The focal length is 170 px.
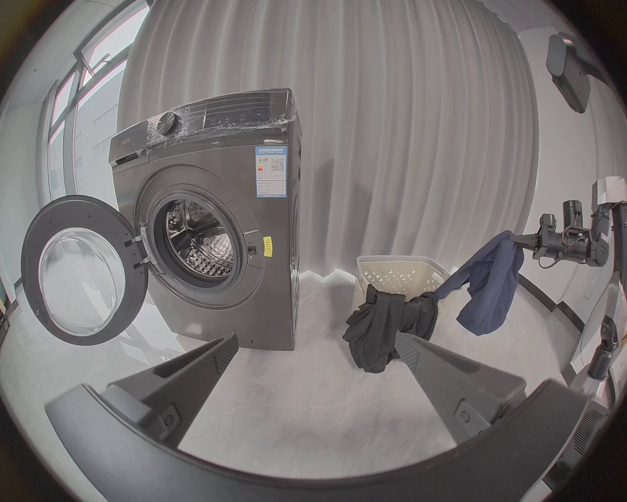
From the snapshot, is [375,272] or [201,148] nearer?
[201,148]

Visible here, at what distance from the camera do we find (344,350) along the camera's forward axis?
67.4 centimetres

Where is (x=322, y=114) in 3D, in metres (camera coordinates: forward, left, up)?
(0.742, -0.051, 0.723)

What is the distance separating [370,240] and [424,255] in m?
0.49

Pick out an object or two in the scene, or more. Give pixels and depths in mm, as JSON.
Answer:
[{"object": "drum", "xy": [195, 239], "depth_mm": 738}]

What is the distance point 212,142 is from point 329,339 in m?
0.83

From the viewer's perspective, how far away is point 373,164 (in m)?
0.83

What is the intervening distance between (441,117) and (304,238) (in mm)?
1132

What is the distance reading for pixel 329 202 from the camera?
915 mm

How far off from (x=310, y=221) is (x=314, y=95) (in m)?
0.73

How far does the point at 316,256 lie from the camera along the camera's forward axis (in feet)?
3.65

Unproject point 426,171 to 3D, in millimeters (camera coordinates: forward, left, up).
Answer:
(856, -694, 488)

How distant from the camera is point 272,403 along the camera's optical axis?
45.8cm

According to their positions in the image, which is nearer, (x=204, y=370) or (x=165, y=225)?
(x=204, y=370)

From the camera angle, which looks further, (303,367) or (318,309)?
(318,309)

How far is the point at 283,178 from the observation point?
0.35 metres

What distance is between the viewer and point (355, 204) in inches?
38.96

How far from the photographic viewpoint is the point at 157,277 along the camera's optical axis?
1.582 ft
